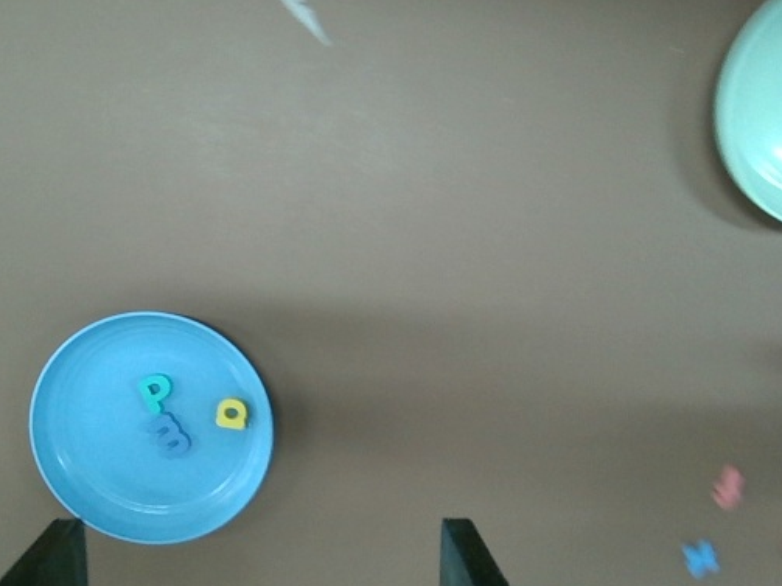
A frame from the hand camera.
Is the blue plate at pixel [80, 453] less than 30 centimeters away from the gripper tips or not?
nope

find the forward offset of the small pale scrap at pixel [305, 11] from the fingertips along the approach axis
32.9 centimeters

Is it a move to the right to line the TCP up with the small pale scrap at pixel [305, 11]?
yep

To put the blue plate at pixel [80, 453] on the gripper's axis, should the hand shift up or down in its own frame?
down

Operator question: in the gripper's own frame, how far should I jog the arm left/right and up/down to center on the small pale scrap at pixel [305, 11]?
1.1 centimeters to the right / 26.3 centimeters up

